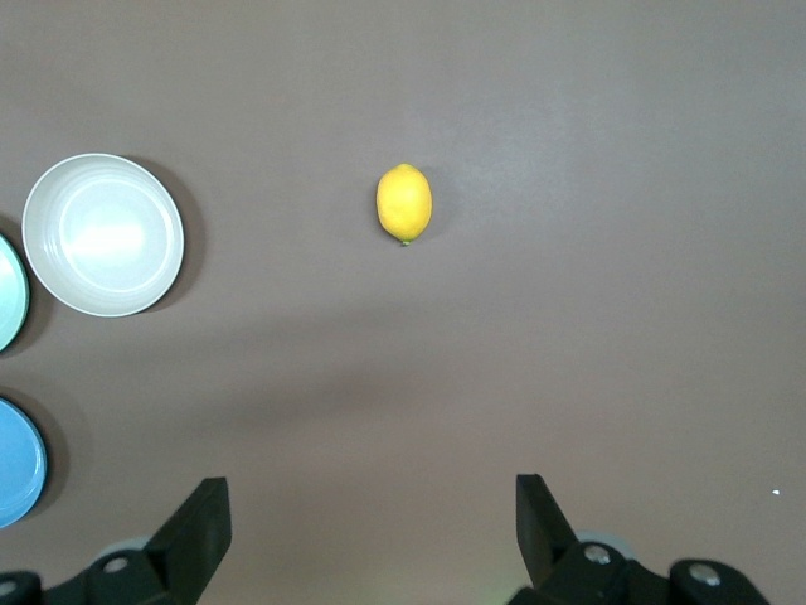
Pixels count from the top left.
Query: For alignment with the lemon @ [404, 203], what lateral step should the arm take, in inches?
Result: right 0.5 inches
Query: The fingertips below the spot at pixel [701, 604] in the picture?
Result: no
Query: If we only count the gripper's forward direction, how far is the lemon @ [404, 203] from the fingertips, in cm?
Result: approximately 40.1 centimeters
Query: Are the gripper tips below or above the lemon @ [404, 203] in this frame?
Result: below
